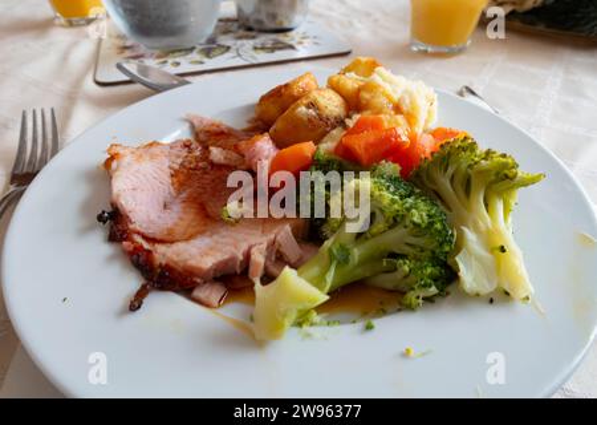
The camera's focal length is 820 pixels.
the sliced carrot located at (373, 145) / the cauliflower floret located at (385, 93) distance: 5.6 cm
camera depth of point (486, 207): 39.9 cm
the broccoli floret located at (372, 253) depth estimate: 39.4 cm
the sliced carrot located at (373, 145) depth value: 42.6 cm
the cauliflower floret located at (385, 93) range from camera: 47.0 cm
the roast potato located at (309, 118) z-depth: 46.5 cm
